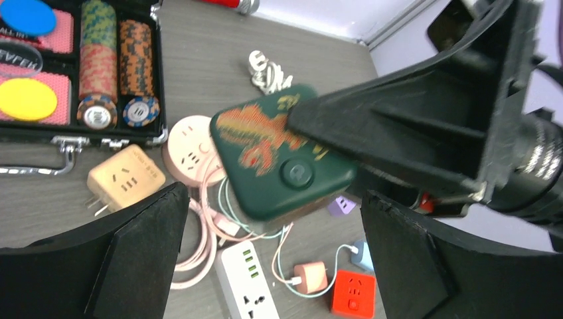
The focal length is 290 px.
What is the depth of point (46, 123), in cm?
29.6
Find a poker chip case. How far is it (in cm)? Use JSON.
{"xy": [125, 81], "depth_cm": 36.1}
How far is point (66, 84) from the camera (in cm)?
33.6
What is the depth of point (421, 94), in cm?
12.9
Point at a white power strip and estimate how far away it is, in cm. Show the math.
Pixel: (245, 287)
Opposite edges: (223, 293), (265, 278)
Span in the image = √((265 - 223)² + (293 - 278)²) = 45 px
Real span ≈ 5.7 cm
Distance = focal length × real span / span in the image = 290 × 5.7 / 45 = 36.7 cm
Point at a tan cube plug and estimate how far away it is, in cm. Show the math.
Pixel: (311, 272)
Opposite edges: (308, 263), (313, 292)
Span in the image = √((313 - 308)² + (292 - 263)²) = 29 px
Real span ≈ 4.3 cm
Distance = focal length × real span / span in the image = 290 × 4.3 / 29 = 43.0 cm
